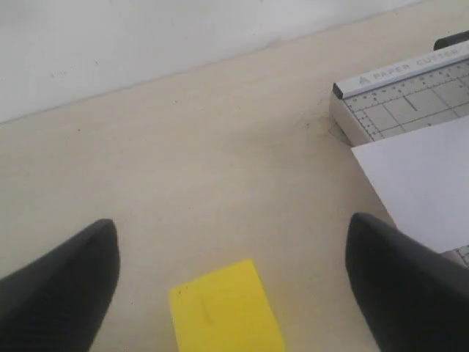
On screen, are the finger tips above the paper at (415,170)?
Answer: No.
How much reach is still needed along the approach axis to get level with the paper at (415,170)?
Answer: 17.1cm.
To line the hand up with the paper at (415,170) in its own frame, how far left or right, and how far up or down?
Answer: 14.6cm right and 3.9cm down.
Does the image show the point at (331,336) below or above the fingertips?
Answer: Below.
